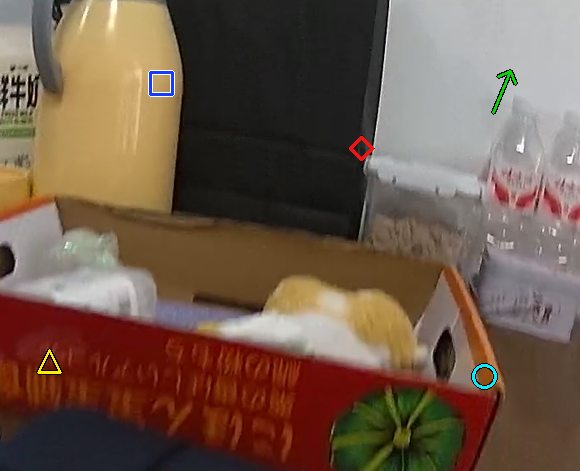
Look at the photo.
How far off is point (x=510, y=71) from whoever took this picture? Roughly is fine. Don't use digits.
Twenty-six inches.

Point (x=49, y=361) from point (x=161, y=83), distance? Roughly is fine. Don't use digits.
Fourteen inches.

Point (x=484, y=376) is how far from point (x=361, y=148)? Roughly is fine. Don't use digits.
Fifteen inches.

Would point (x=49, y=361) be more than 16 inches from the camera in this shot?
Nope.

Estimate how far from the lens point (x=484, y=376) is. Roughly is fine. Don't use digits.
Eleven inches.

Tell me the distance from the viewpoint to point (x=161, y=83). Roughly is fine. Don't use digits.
Twenty-two inches.

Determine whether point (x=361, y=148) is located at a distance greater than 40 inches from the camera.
Nope.

